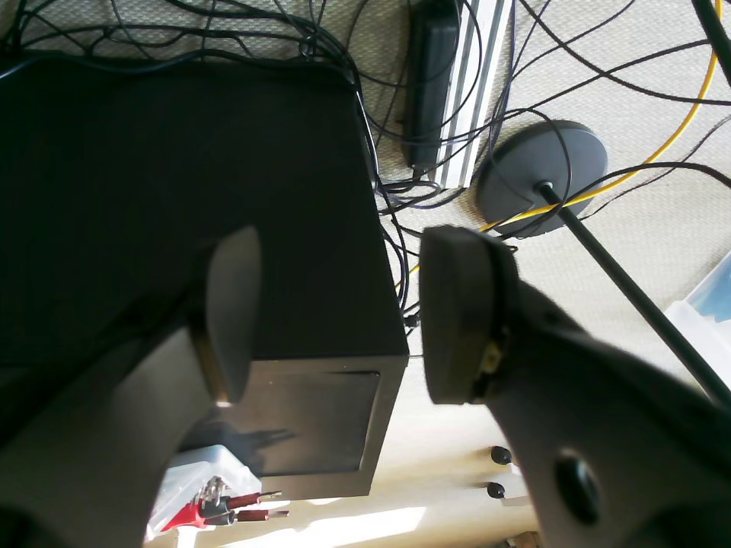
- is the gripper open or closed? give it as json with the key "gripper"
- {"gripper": "open"}
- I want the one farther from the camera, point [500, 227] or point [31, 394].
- point [500, 227]
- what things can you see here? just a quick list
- big black box, tangled black cables, yellow cable, round base with a pole, metal rail, clear plastic container
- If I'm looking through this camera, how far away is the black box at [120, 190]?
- 31.6 cm
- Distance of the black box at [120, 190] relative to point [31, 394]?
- 30.6 cm
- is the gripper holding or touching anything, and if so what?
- it doesn't look like it's holding anything, the space between the fingers is free.
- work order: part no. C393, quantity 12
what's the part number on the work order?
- C393
